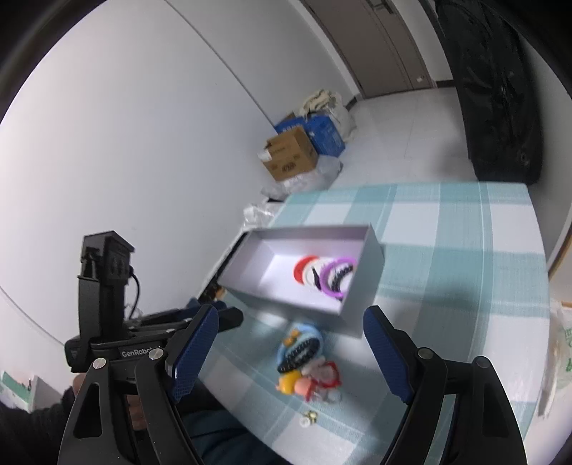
The distance between the lens and point (219, 156) is 1069 mm.
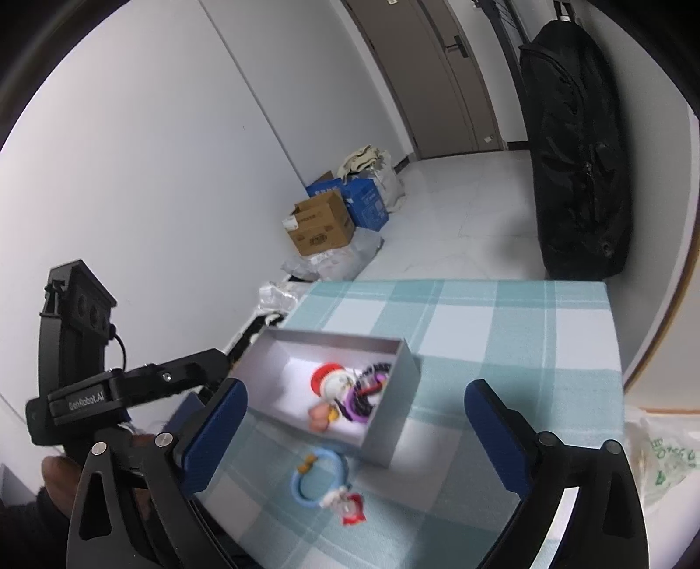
The distance between the lens and point (402, 257) is 1196 mm.
